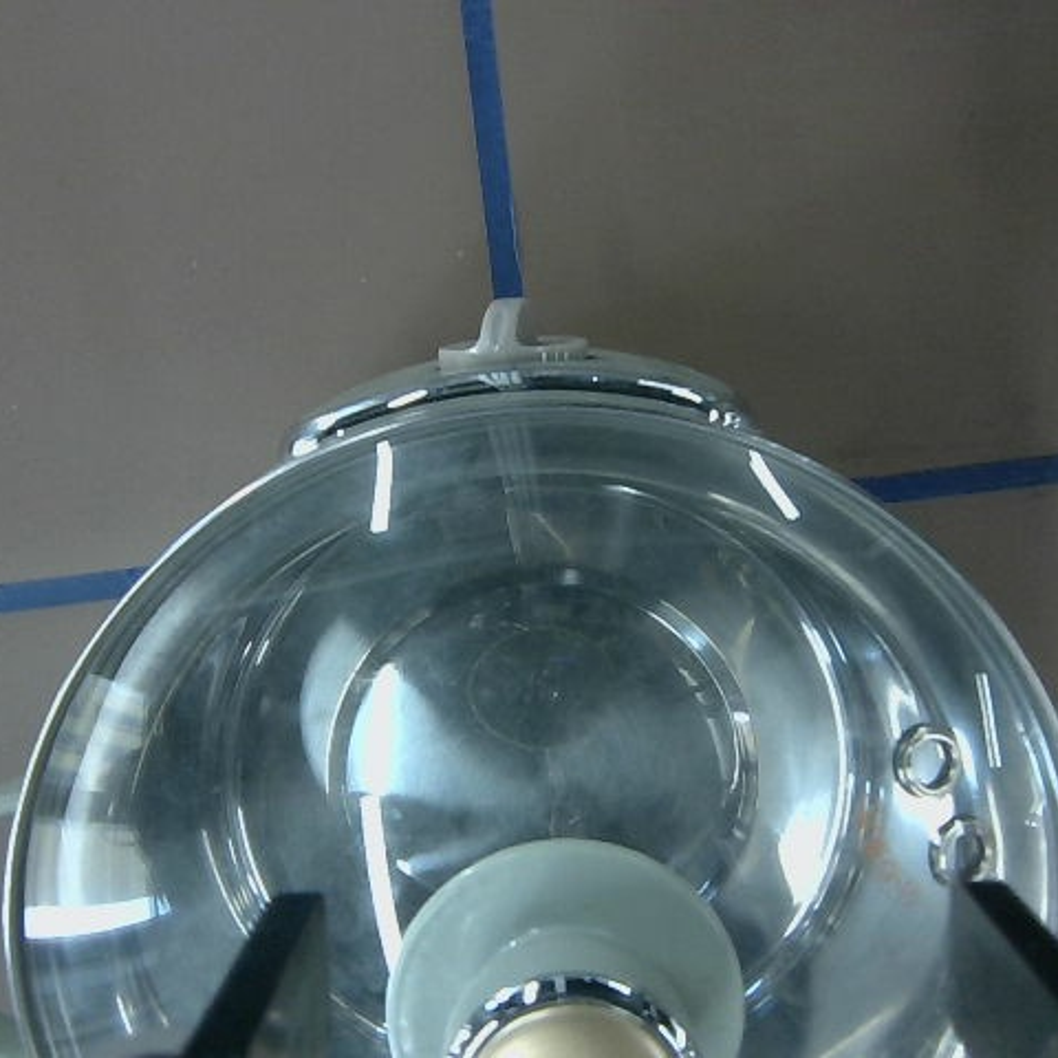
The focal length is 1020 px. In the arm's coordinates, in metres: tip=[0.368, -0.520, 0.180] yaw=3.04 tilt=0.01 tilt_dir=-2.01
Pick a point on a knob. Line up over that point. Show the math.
Knob: pixel (571, 1021)
Going straight down, the gripper lands at: (598, 709)
Error right in the image ≈ -0.010 m
Error up in the image ≈ -0.023 m
Image right, in the arm's axes = (cos(yaw), sin(yaw)) = (cos(3.04), sin(3.04)) = (-0.995, 0.101)
Image up, in the arm's axes = (-sin(yaw), cos(yaw)) = (-0.101, -0.995)
Move = error right × image right + error up × image up = -0.010 × (-0.995, 0.101) + (-0.023) × (-0.101, -0.995) = (0.012, 0.022) m
Goal = tip + move = (0.368, -0.520) + (0.012, 0.022) = (0.380, -0.498) m
Distance to move = √(0.012² + 0.022²) = 0.025 m
Lined up to begin with (within 0.02 m)? 0.025 ≥ 0.02, so no
